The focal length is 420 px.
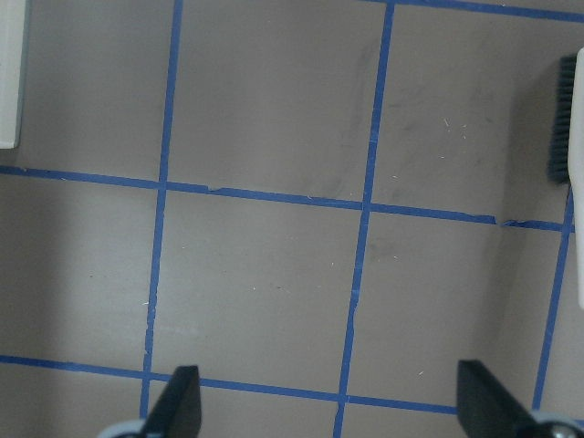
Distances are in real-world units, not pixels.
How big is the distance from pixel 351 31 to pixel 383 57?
0.155 feet

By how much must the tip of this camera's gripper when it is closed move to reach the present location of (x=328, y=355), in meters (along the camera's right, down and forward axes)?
(0.031, 0.107, 0.357)

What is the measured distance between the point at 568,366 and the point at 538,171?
240 mm

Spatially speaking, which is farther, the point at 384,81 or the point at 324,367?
the point at 324,367

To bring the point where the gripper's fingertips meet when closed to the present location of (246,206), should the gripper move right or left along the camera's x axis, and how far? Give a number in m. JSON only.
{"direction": "left", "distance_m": 0.067}

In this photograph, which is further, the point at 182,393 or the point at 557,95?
the point at 557,95

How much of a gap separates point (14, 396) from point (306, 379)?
0.37 meters

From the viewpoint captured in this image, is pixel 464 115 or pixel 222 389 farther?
pixel 222 389

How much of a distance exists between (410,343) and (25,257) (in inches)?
18.95

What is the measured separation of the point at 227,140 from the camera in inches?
19.58

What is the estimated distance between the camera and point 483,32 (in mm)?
479

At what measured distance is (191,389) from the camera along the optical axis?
0.13 m

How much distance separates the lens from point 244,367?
522 mm

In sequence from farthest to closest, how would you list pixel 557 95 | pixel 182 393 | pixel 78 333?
pixel 78 333 → pixel 557 95 → pixel 182 393

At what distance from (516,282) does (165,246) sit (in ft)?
1.38

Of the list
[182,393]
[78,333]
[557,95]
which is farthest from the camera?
[78,333]

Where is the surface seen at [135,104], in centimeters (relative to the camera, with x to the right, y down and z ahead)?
(-18.5, -13.6, 49.7)

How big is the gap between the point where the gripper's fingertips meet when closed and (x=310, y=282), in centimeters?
35.0

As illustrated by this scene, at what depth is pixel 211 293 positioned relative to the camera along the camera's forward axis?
1.687ft

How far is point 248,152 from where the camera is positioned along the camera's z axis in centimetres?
49.8

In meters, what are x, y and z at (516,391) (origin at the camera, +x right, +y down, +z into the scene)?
(0.273, 0.209, 0.515)

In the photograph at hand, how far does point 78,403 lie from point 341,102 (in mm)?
493

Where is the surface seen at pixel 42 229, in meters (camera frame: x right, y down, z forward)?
(-0.305, 0.011, 0.513)

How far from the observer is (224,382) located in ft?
1.72

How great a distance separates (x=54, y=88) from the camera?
49.8 cm

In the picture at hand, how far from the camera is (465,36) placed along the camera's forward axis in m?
0.48

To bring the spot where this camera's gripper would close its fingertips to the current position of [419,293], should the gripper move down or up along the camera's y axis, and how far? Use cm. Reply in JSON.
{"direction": "down", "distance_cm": 2.9}
